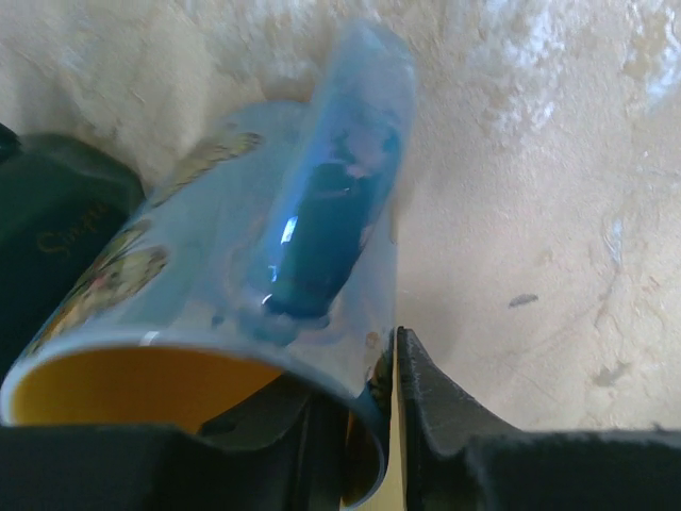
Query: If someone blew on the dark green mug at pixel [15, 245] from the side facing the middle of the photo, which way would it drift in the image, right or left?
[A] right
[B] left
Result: [B] left
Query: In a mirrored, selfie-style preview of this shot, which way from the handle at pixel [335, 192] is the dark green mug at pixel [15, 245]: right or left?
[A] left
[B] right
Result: [B] right
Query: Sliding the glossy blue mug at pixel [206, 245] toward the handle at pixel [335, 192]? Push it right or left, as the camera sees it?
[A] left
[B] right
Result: [B] right
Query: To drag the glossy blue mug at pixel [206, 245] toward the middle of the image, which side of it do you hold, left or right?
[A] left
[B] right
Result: [B] right
